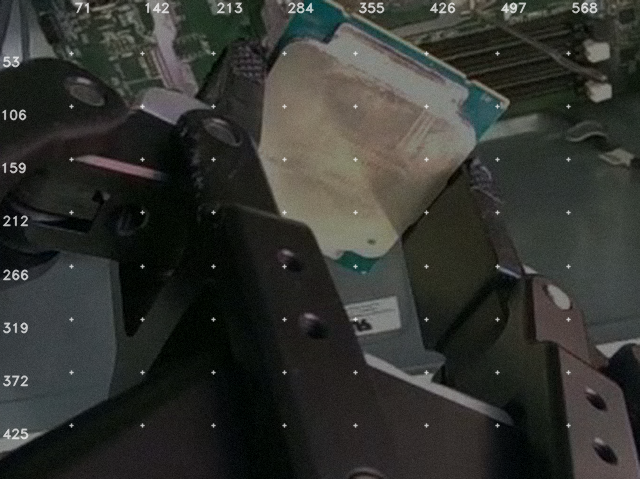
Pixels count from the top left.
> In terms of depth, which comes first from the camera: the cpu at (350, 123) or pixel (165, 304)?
Out of the cpu at (350, 123) and pixel (165, 304), closest to the camera is pixel (165, 304).
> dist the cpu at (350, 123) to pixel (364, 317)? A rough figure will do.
The distance of the cpu at (350, 123) from pixel (364, 317) is about 15 centimetres.
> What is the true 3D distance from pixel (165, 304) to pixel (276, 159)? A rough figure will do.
The 3D distance between pixel (165, 304) and pixel (276, 159) comes to 5 centimetres.
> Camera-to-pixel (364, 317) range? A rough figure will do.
From the viewpoint of this photo, pixel (364, 317) is 28 centimetres away.
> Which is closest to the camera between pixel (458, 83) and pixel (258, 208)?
Between pixel (458, 83) and pixel (258, 208), the one that comes first in depth is pixel (258, 208).
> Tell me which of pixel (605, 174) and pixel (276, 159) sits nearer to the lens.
Between pixel (605, 174) and pixel (276, 159), the one more in the foreground is pixel (276, 159).
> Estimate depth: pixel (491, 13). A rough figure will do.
Relative to the camera, pixel (491, 13) sits at a depth of 31 centimetres.
